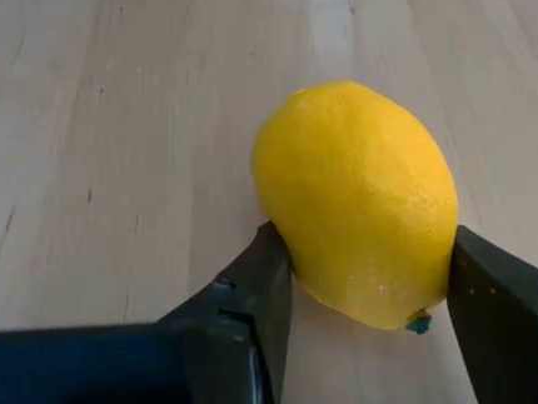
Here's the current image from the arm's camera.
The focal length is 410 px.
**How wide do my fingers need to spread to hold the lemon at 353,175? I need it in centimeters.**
roughly 4.2cm

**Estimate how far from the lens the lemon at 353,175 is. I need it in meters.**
roughly 0.087m

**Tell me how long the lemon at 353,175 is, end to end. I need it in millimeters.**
roughly 59mm

